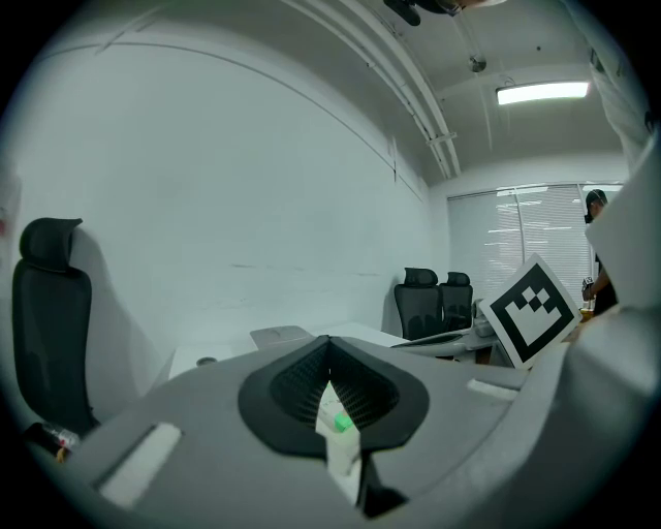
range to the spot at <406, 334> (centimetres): 109.4
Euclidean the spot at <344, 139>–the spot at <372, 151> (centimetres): 36.2
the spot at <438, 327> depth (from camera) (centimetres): 116.3
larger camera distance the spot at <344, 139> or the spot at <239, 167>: spot at <344, 139>
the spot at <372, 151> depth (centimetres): 117.8
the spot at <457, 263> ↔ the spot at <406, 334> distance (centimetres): 168.1
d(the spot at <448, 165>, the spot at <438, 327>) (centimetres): 243.3
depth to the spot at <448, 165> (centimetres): 190.9
